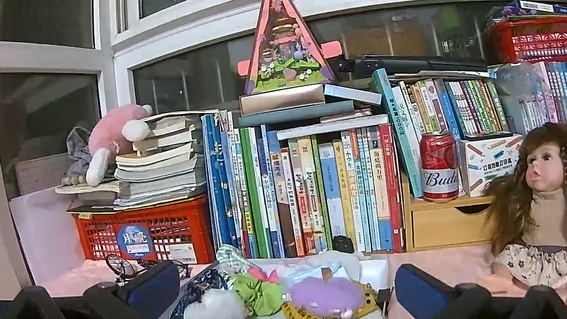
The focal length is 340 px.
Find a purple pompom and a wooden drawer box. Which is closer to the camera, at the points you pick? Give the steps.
Purple pompom: pixel (331, 298), depth ≈ 33.6 cm
Wooden drawer box: pixel (432, 225), depth ≈ 55.3 cm
Comparison: 33.6 < 55.3
Closer to the camera: purple pompom
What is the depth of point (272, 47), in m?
0.67
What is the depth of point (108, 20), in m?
0.84
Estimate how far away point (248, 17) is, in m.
0.76
